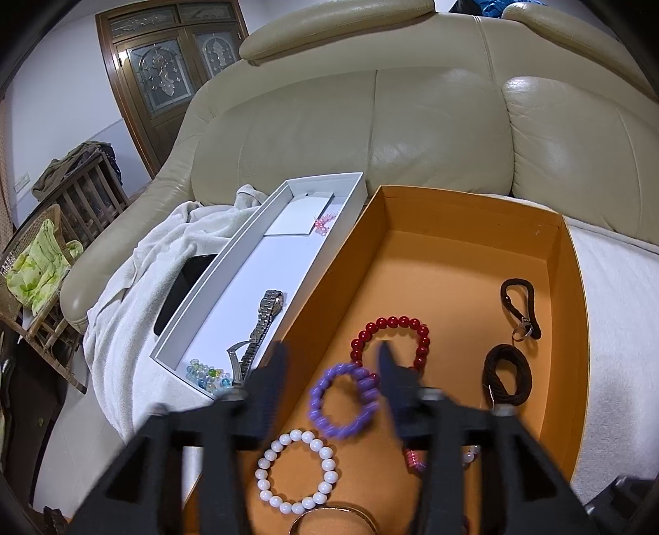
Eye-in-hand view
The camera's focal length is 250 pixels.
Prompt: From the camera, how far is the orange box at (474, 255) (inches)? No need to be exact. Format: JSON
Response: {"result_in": 9}

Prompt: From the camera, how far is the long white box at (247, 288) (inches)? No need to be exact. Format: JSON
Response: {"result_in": 11}

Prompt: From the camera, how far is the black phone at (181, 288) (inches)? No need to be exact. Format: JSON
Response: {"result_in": 12}

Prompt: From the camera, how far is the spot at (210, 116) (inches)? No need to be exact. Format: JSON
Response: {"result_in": 23}

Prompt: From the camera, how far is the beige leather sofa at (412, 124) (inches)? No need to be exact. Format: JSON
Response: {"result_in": 12}

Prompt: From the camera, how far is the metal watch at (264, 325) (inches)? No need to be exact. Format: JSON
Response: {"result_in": 9}

